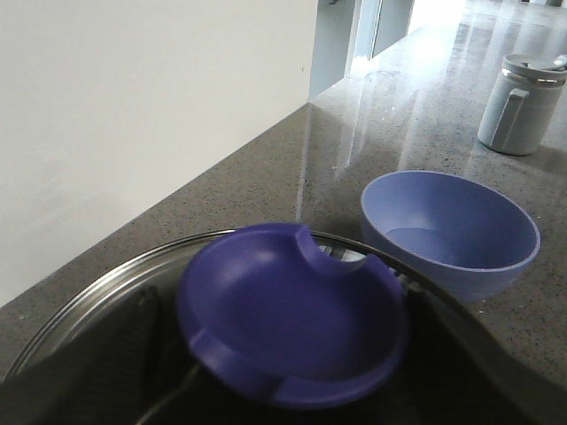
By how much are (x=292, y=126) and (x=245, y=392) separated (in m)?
0.588

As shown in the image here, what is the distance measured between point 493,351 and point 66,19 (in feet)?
1.120

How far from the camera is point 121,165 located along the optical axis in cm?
40.5

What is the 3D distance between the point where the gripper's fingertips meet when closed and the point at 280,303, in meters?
0.009

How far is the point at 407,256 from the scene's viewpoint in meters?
0.344

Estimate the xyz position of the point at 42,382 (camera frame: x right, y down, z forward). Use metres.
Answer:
(-0.037, 0.029, 0.068)

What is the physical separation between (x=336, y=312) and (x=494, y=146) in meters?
0.608

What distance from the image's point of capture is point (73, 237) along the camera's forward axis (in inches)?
14.99

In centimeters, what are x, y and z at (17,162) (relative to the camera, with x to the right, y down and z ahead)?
(-19.0, -2.3, 31.3)

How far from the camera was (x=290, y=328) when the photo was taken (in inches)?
4.63

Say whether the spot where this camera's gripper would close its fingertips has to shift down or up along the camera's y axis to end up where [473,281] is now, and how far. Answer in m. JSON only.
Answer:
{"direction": "down", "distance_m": 0.032}

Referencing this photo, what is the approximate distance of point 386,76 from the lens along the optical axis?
91.6cm

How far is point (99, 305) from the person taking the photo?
166 millimetres

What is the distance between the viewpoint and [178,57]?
43.2 centimetres

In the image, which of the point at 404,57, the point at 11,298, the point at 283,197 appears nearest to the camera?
the point at 11,298

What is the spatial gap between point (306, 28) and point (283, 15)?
84mm

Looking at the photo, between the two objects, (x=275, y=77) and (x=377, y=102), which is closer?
(x=275, y=77)

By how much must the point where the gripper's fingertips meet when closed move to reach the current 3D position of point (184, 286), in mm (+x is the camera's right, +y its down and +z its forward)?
(-26, -8, 1)

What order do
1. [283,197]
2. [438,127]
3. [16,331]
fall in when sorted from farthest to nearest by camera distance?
[438,127] > [283,197] > [16,331]

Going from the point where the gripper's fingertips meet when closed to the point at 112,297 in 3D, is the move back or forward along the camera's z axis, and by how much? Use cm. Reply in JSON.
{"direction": "forward", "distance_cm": 5.3}

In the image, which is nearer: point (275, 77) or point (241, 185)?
point (241, 185)

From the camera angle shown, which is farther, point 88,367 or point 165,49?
point 165,49

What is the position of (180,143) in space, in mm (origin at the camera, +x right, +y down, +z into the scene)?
(-113, -56, 476)

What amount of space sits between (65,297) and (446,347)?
1.092 ft

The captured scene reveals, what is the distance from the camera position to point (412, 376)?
10.9cm

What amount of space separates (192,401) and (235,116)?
454mm

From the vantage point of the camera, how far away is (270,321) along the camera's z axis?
119mm
